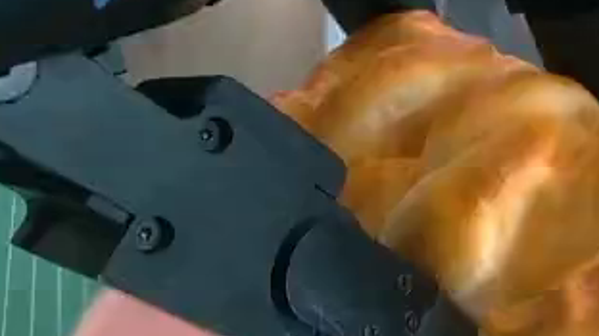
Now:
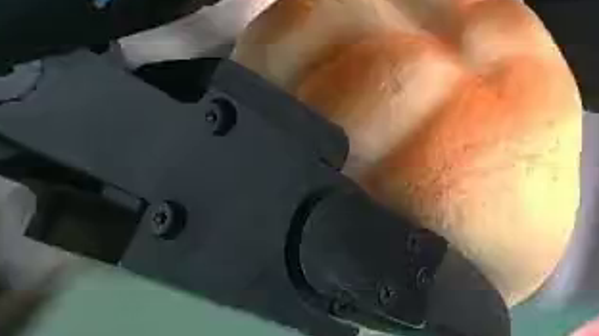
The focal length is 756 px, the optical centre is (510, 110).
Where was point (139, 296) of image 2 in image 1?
out of view
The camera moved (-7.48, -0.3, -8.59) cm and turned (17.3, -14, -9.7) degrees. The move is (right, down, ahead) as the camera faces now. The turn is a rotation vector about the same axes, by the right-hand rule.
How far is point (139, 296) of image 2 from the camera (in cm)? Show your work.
Same point in image 1: out of view, so can't triangulate
Depth ≈ 43.3 cm
